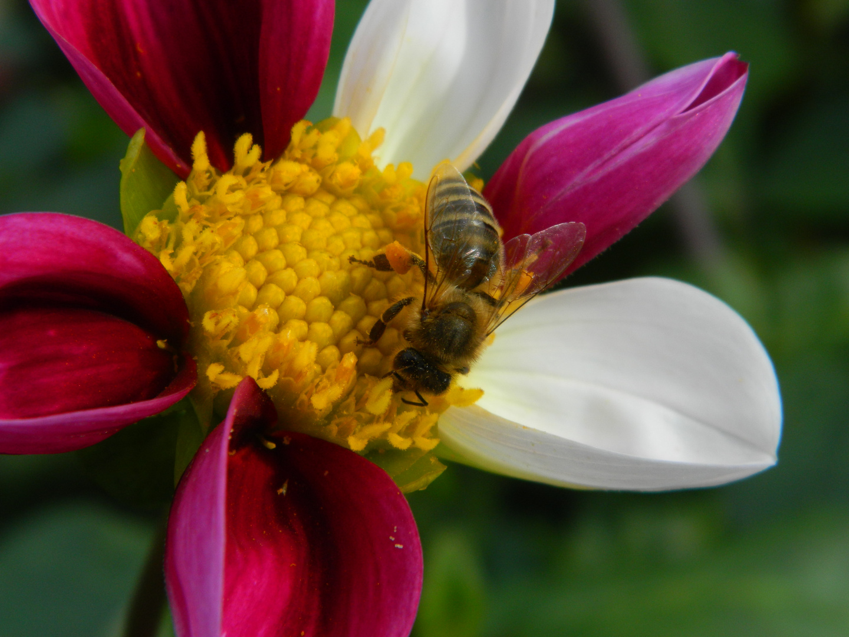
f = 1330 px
Prompt: I need the width of the white petal seen at x=622, y=391.
Response: 0.012 metres

Prompt: What would the white petal seen at x=622, y=391 measure tip to tip?
Response: 0.019 metres

Prompt: the depth at the white petal seen at x=622, y=391?
Response: 0.077 metres

